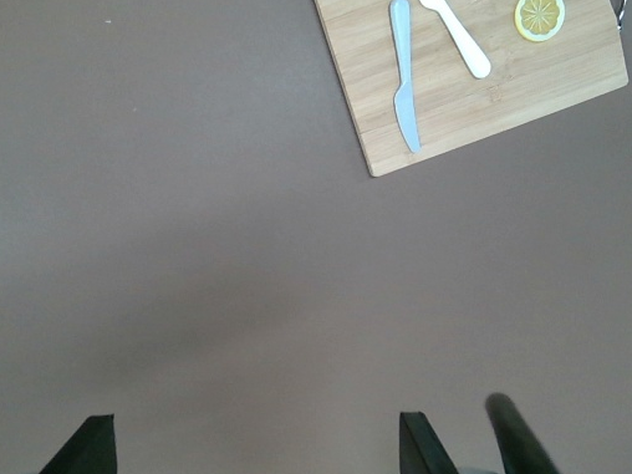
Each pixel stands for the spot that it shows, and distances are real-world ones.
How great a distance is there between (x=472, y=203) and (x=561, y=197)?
0.119 m

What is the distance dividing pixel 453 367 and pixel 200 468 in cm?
37.2

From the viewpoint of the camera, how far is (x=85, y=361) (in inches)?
23.57

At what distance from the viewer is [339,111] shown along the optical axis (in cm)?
58.0

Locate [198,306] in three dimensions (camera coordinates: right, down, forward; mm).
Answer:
(-150, 89, 603)

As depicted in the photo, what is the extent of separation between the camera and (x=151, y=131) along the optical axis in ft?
1.831

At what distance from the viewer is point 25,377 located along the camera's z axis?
59.3cm

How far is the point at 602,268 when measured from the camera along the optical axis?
0.658 m

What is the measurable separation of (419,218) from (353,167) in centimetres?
10.7

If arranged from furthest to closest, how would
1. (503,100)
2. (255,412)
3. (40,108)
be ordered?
(255,412)
(503,100)
(40,108)

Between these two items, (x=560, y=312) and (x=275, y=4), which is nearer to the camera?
(x=275, y=4)

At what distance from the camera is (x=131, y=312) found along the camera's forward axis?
1.950 ft

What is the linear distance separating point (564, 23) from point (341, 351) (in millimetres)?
484

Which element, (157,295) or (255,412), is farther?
(255,412)

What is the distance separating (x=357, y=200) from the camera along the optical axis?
603 mm

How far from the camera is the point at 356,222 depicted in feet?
1.992

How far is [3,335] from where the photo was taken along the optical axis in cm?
58.0

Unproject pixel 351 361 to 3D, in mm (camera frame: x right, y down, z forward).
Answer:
(47, 166, 642)

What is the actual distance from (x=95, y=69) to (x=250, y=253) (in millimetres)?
279

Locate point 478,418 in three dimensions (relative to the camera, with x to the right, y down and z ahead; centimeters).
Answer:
(22.7, 25.4, 67.9)

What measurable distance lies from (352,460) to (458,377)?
0.188m

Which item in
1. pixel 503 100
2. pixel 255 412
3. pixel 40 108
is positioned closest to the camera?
pixel 40 108

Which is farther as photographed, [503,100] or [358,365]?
[358,365]
